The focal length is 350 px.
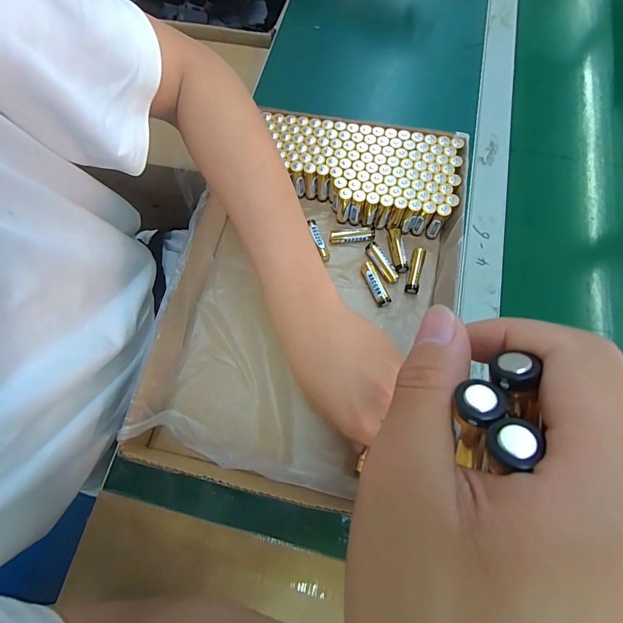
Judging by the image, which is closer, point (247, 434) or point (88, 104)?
point (88, 104)

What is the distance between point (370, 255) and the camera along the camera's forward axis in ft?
1.225

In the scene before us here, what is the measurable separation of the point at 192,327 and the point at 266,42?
1.614 feet

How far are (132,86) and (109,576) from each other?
373mm

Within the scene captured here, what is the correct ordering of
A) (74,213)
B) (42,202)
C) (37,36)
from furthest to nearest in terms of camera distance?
(74,213) → (42,202) → (37,36)

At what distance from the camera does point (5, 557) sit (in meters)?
0.236

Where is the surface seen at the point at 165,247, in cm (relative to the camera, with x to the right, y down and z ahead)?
(-19.7, -8.5, 45.6)

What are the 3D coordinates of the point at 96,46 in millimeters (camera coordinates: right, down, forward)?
(-137, -168, 212)

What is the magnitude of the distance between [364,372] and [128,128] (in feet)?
0.824

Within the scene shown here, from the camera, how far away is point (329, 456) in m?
0.315

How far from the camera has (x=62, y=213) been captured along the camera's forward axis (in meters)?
0.237

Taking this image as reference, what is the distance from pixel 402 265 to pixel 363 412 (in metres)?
0.181

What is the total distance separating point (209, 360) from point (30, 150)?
8.44 inches

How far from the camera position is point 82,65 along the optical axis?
21.1 centimetres

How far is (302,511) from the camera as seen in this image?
1.014 feet

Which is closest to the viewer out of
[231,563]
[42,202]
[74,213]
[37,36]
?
[37,36]

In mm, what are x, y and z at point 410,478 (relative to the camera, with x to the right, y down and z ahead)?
(27, 45, 95)

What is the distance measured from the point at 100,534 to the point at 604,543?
1.197ft

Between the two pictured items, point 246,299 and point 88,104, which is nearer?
point 88,104

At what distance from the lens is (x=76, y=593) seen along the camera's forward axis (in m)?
0.257

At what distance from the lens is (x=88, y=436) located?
280 mm

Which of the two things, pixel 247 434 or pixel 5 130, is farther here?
pixel 247 434

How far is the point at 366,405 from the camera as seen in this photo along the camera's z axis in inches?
9.55
